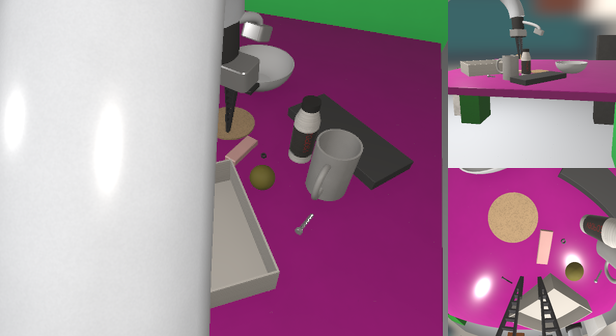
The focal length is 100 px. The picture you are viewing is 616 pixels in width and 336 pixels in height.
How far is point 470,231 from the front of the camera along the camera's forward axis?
0.184m

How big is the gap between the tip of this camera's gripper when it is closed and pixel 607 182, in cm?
24.5

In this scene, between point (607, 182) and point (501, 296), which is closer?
point (607, 182)

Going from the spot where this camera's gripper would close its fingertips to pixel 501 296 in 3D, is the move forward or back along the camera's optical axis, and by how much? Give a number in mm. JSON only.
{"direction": "forward", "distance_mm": 118}

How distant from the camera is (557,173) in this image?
0.136 m

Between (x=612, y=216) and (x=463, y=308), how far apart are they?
641 mm

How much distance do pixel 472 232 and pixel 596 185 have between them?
0.280 meters

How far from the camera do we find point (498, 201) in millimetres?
157

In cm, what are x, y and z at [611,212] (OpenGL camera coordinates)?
(16.8, 8.2, -14.1)

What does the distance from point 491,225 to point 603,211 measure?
0.811 feet

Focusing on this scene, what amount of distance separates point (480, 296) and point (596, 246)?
1.248 ft

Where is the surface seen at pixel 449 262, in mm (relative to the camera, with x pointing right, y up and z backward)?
(-256, -34, -221)

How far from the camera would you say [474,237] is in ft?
0.624

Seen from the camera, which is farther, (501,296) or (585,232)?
(501,296)

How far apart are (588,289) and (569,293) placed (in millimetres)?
93

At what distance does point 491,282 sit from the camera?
0.791 ft

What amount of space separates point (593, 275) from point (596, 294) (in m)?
0.106

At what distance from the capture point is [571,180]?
0.127 m

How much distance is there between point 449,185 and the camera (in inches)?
5.26

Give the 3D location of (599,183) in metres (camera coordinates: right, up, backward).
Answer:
(0.132, 0.133, -0.120)

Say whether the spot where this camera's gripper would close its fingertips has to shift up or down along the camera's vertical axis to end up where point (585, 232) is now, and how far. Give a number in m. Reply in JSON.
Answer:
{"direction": "up", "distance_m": 0.079}

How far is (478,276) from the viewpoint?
0.768 ft

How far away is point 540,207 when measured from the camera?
16.6 cm
